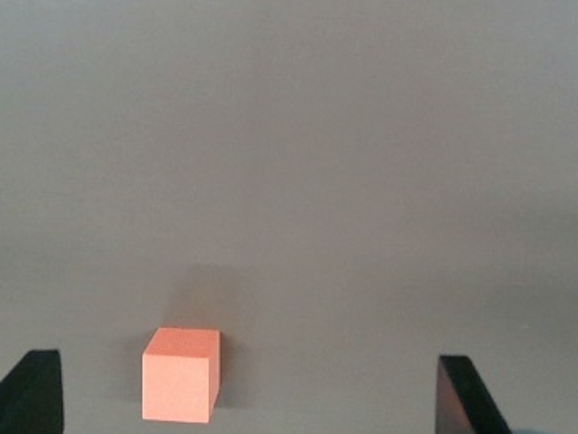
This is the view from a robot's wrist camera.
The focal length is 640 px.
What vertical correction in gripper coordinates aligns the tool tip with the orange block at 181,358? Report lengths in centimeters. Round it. down: 19 cm
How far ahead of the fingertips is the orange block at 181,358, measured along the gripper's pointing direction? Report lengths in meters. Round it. 0.39 m
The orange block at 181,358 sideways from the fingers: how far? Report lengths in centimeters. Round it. left: 9 cm
